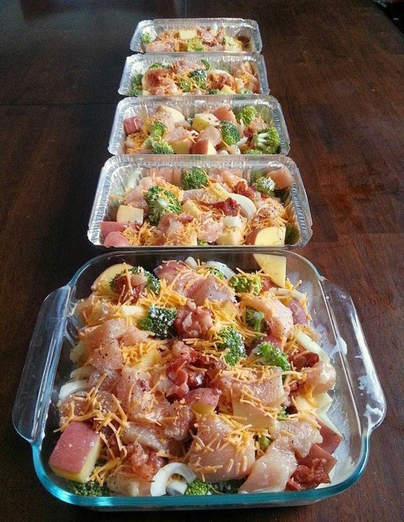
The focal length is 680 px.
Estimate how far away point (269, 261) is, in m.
0.576
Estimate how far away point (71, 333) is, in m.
0.545
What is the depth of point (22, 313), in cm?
61.0
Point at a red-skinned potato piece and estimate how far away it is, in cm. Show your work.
Location: (76, 452)
Opposite edges: (66, 478), (86, 423)
Size in the image = sqrt((86 - 66)**2 + (478 - 423)**2) = 59 px
Real size ~ 3.9 cm
Distance = focal length * real size / size in the image = 680 * 3.9 / 59 = 44.9 cm
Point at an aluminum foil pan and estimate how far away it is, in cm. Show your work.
Location: (140, 167)
Opposite edges: (99, 185), (305, 192)
Size in the image = sqrt((305 - 99)**2 + (192 - 185)**2) = 206 px
Real size ~ 21.4 cm
Distance = focal length * real size / size in the image = 680 * 21.4 / 206 = 70.6 cm
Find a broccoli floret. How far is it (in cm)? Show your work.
Location: (148, 275)
Opposite edges: (111, 279), (159, 281)
Size in the image = sqrt((159 - 111)**2 + (281 - 279)**2) = 48 px
Real size ~ 3.9 cm
Distance = focal length * real size / size in the image = 680 * 3.9 / 48 = 55.2 cm
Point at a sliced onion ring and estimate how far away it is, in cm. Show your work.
Location: (166, 475)
Opposite edges: (150, 488), (189, 467)
Size in the image = sqrt((189 - 150)**2 + (488 - 467)**2) = 44 px
Real size ~ 3.0 cm
Distance = focal length * real size / size in the image = 680 * 3.0 / 44 = 46.4 cm
